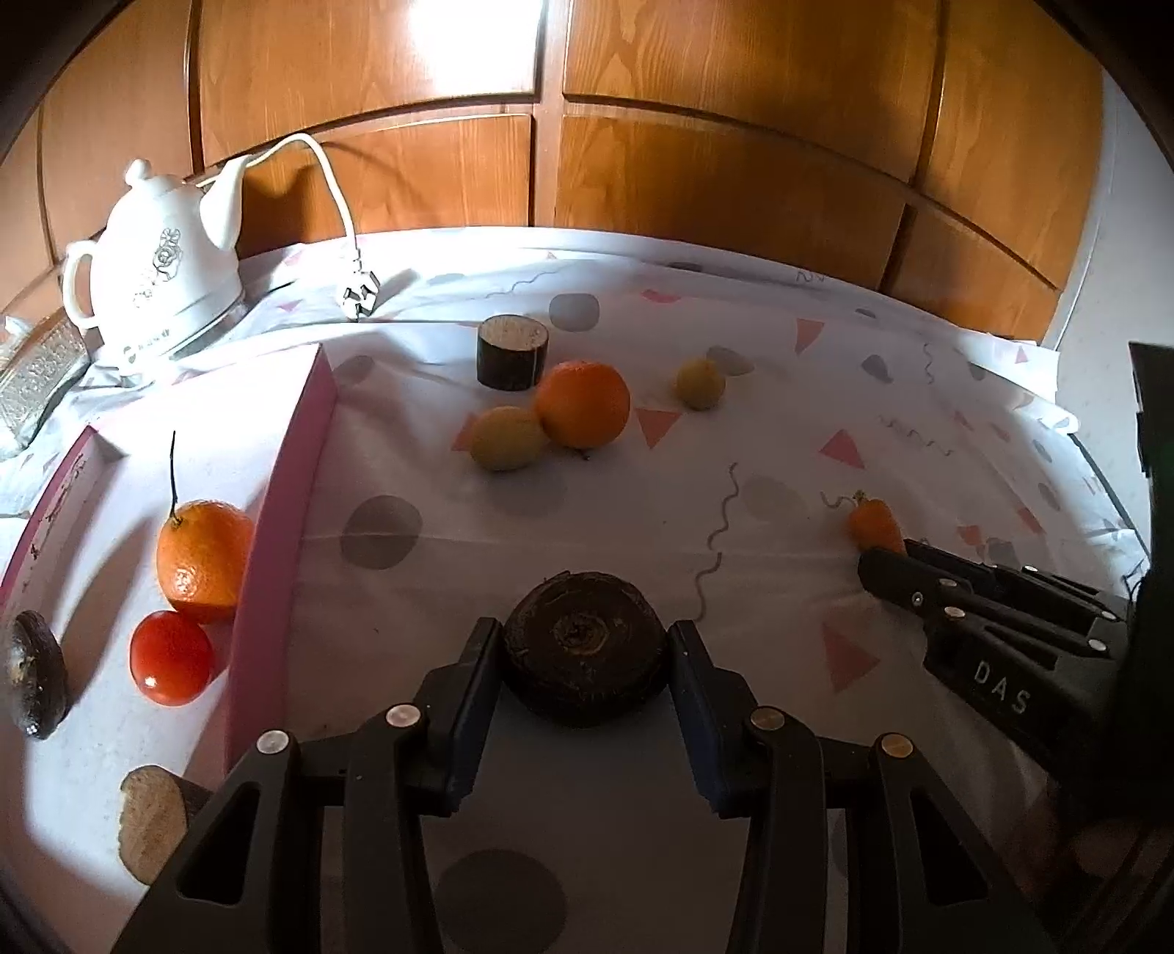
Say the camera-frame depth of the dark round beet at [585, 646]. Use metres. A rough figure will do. Approximately 0.11 metres.
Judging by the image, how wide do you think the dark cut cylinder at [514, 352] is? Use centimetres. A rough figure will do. The dark cut cylinder at [514, 352]: about 3 centimetres.
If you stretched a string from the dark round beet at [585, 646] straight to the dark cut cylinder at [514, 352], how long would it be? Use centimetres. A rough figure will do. Best guess: 14 centimetres.
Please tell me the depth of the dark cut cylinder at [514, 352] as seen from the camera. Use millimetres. Somewhere near 197 millimetres.
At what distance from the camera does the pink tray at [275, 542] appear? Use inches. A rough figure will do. 5 inches or so.
